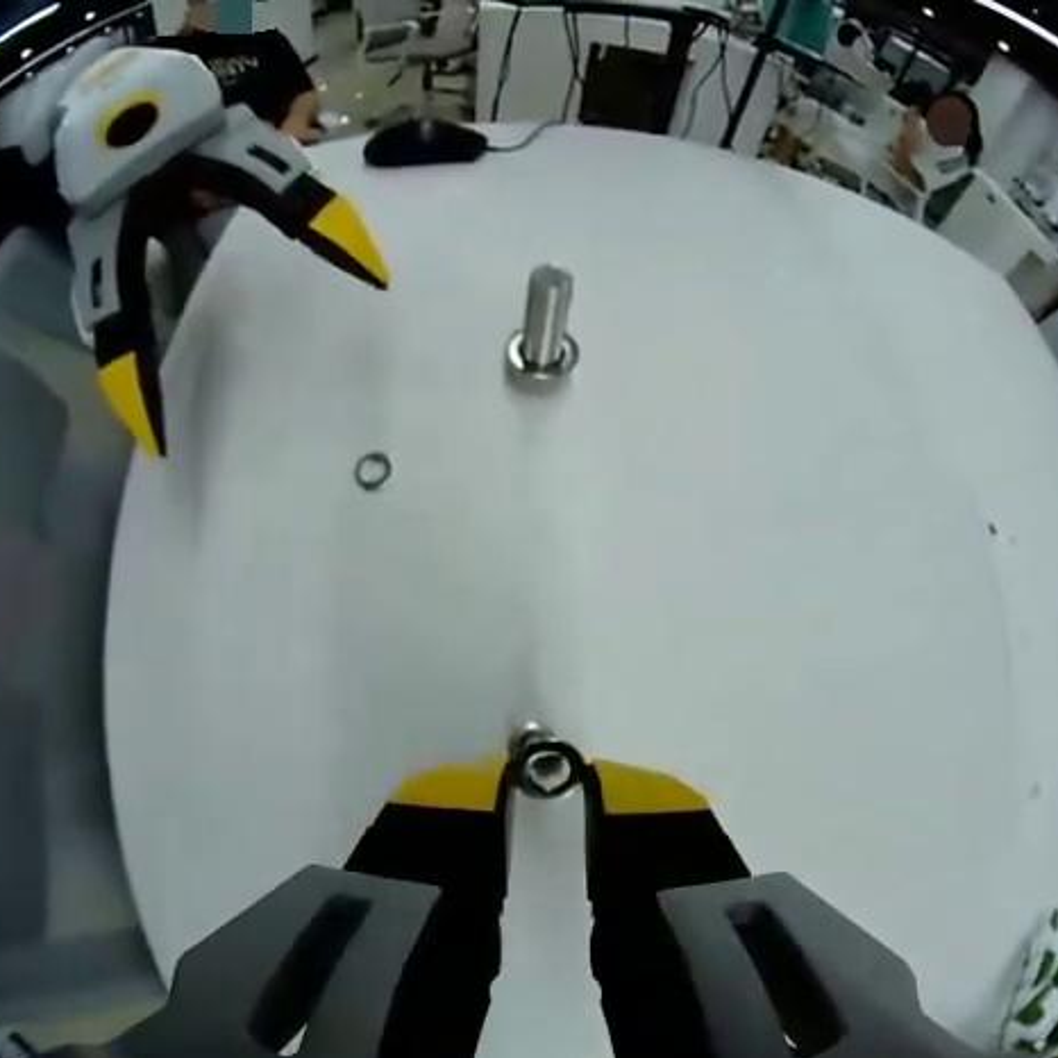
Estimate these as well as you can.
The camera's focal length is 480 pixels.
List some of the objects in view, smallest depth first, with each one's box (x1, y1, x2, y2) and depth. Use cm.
metal bolt: [506, 263, 579, 379], 20.7 cm
small metal ring: [354, 452, 393, 493], 21.4 cm
small metal ring: [506, 331, 579, 381], 21.9 cm

